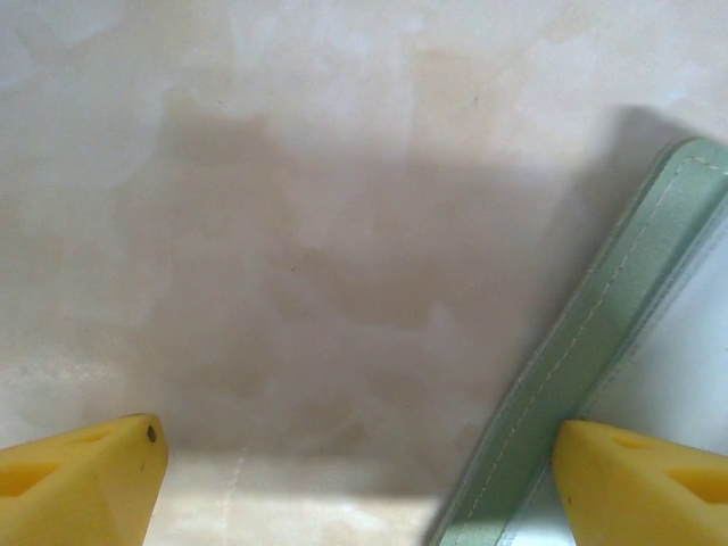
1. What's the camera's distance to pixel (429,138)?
It's about 84 millimetres away.
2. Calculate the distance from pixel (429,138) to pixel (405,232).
18 millimetres or so.
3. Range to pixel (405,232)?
The depth is 88 millimetres.
